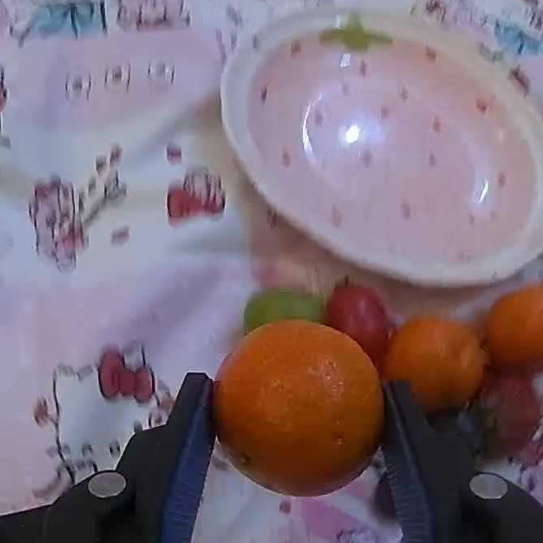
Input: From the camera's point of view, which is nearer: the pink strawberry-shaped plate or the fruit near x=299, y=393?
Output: the fruit
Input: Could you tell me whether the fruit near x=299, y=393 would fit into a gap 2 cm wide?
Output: no
